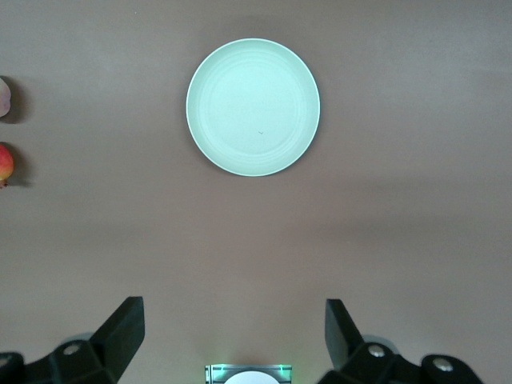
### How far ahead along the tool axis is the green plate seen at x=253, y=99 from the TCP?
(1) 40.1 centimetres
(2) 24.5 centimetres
1

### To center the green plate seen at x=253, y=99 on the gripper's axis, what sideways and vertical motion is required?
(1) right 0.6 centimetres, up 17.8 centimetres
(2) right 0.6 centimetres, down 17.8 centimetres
1

